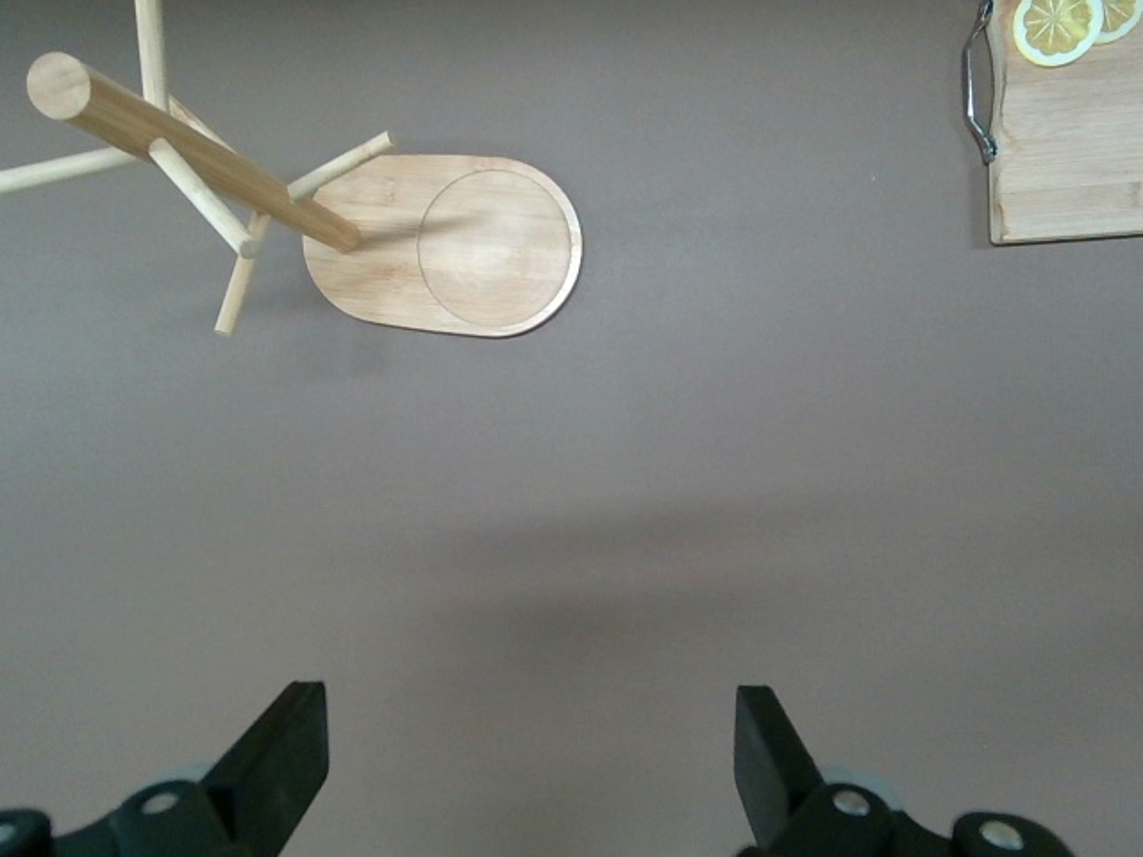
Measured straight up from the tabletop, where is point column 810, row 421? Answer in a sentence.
Measured up from the tabletop, point column 810, row 421 is at 0.0 inches.
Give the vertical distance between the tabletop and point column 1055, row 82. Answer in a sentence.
Relative to the tabletop, the height of point column 1055, row 82 is 0.8 inches.
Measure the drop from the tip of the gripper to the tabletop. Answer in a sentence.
The tool tip's height over the tabletop is 15.4 inches.
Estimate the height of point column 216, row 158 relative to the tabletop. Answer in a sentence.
Point column 216, row 158 is 8.2 inches above the tabletop.
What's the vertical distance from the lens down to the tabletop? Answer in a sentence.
The camera is 21.6 inches above the tabletop.
